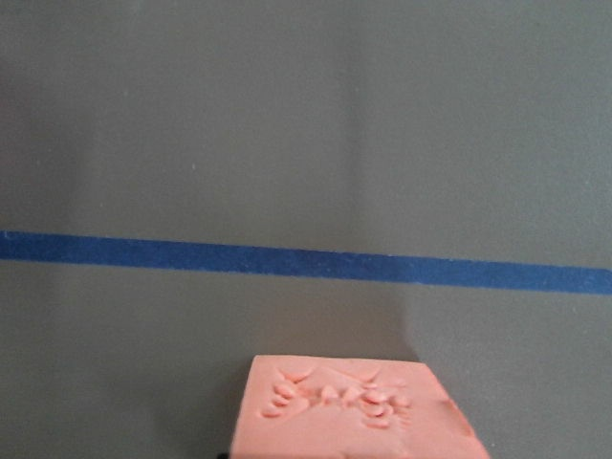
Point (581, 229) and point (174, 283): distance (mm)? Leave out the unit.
146
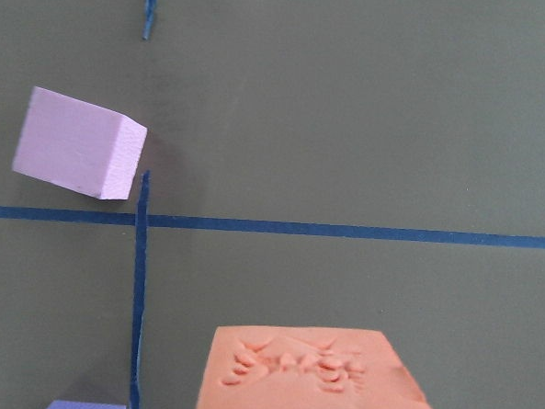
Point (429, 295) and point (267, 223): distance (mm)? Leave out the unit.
149
